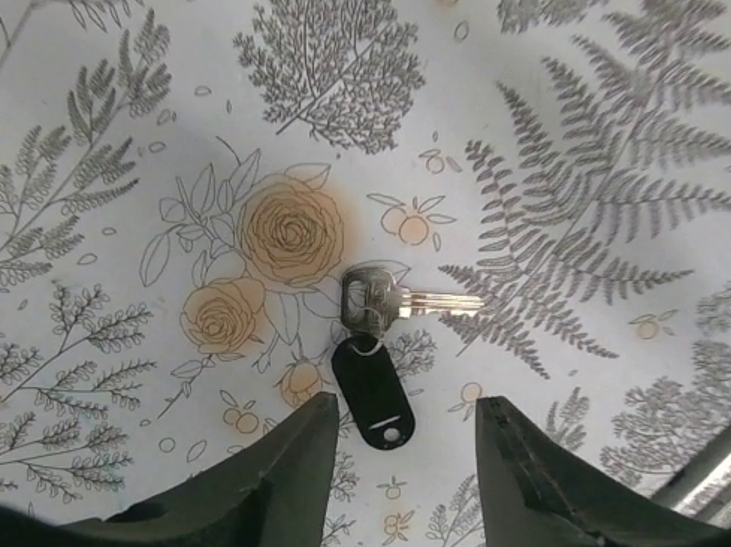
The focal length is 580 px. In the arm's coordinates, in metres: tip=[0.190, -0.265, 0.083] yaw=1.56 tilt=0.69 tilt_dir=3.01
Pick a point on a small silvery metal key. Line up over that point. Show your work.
Small silvery metal key: at (375, 301)
Spot straight below the gripper: (387, 348)
Gap right in the picture ≈ -0.004 m
Gap up in the picture ≈ 0.018 m
Picture right, in the arm's axes = (cos(yaw), sin(yaw)) = (cos(1.56), sin(1.56)) = (0.011, 1.000)
Picture up, in the arm's axes = (-sin(yaw), cos(yaw)) = (-1.000, 0.011)
Move = gap right × picture right + gap up × picture up = -0.004 × (0.011, 1.000) + 0.018 × (-1.000, 0.011) = (-0.018, -0.004) m
New position = tip + move = (0.190, -0.265) + (-0.018, -0.004) = (0.172, -0.269) m
Distance to move = √((-0.018)² + (-0.004)²) = 0.018 m
Already lined up (within 0.02 m)? 0.018 < 0.02, so yes
